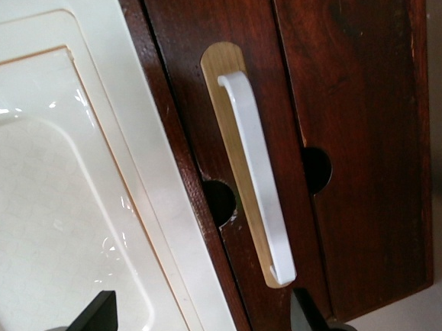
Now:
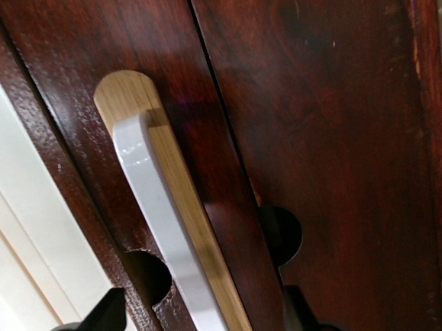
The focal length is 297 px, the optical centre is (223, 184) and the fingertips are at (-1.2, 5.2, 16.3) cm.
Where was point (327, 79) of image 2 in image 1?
[356, 57]
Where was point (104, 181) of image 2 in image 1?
[197, 124]
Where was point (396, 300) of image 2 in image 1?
[391, 224]
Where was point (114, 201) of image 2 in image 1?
[202, 140]
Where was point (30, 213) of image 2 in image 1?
[139, 146]
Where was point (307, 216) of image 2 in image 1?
[336, 156]
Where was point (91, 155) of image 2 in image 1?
[190, 104]
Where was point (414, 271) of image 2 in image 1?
[404, 202]
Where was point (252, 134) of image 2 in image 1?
[304, 93]
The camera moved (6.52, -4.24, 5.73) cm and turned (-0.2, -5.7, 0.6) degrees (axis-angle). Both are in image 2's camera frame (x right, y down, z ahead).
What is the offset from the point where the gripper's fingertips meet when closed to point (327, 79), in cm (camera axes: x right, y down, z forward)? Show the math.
In image 1: (356, 57)
Lens distortion: small
Without the rotation = (356, 57) rotated by (0.2, 5.7, -0.6) degrees = (392, 48)
Shift in x = 392 - 327 = 65 px
Pixels from centre = 392 - 223 = 169 px
Depth = (focal length * move right - pixels from centre * move ahead) / shift = (297 * 6.52 - 169 * 5.73) / 65 = (1936.44 - 968.37) / 65 = 968.07 / 65 = 14.9 cm
Right of the camera = (x - centre x) * depth / focal length = (327 - 223) * 14.9 / 297 = 5.2 cm
Down from the camera = (y - centre y) * depth / focal length = (79 - 184) * 14.9 / 297 = -5.3 cm
From the fingertips = (right, down, depth) - fingertips = (5.2, -5.3, 14.9) - (-1.2, 5.2, 16.3) = (6.4, -10.5, -1.4) cm
If I closed now, would that point be between the fingertips? no
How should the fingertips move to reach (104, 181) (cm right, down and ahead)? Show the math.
In image 1: (197, 124)
Lens distortion: small
Without the rotation = (197, 124) rotated by (0.2, 5.7, -0.6) degrees = (226, 123)
Shift in x = 226 - 104 = 122 px
Pixels from centre = 226 - 223 = 3 px
Depth = (focal length * move right - pixels from centre * move ahead) / shift = (297 * 6.52 - 3 * 5.73) / 122 = (1936.44 - 17.19) / 122 = 1919.25 / 122 = 15.7 cm
Right of the camera = (x - centre x) * depth / focal length = (104 - 223) * 15.7 / 297 = -6.3 cm
Down from the camera = (y - centre y) * depth / focal length = (181 - 184) * 15.7 / 297 = -0.2 cm
From the fingertips = (right, down, depth) - fingertips = (-6.3, -0.2, 15.7) - (-1.2, 5.2, 16.3) = (-5.1, -5.4, -0.6) cm
If I closed now, would that point be between the fingertips? no
